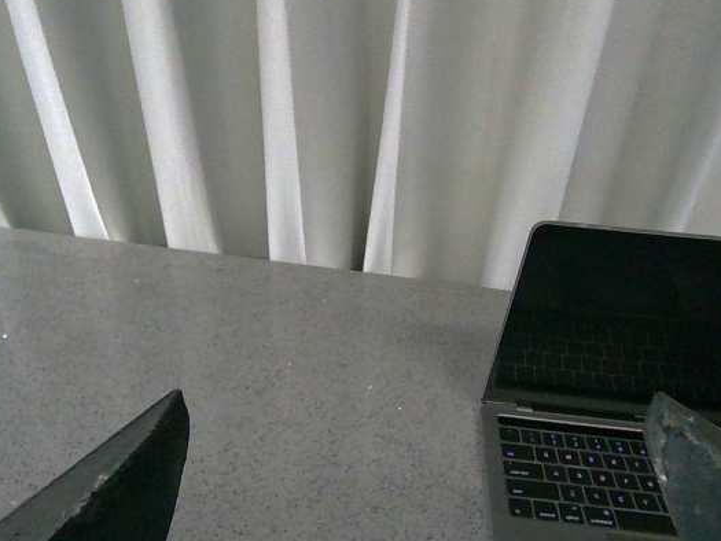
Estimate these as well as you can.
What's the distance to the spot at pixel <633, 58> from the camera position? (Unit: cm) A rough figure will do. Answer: Around 53 cm
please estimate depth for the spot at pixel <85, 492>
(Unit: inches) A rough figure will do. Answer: Around 3 in
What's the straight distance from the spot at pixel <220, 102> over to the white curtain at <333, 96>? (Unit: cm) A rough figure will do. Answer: Around 15 cm
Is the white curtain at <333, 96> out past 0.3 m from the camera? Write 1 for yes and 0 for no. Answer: 1
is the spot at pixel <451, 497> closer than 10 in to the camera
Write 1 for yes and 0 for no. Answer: 0
